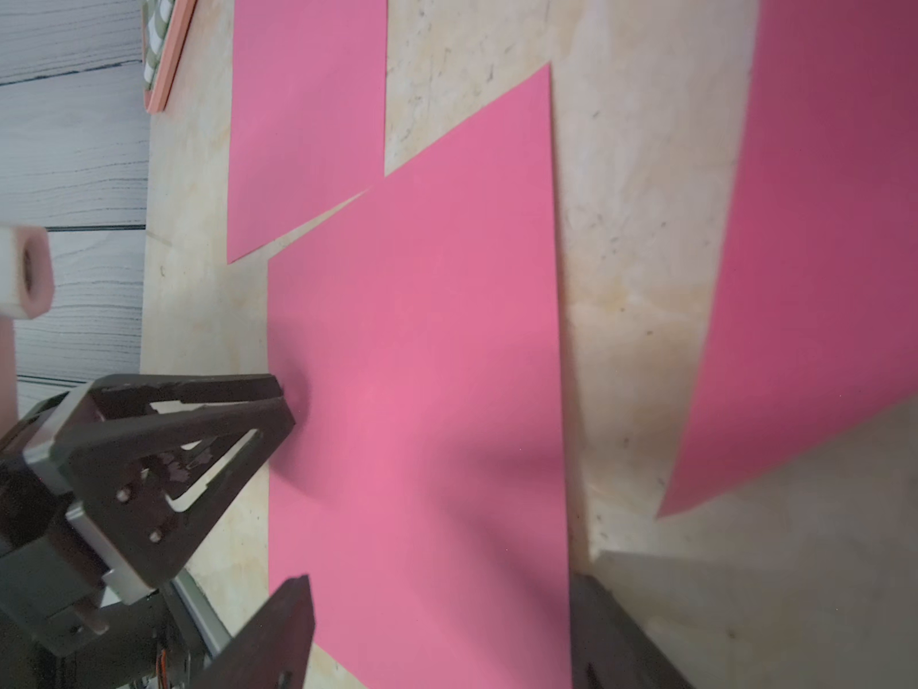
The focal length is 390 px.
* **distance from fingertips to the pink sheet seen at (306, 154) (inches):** 8
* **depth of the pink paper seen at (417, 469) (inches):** 5
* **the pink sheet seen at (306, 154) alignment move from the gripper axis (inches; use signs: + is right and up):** -3, 4
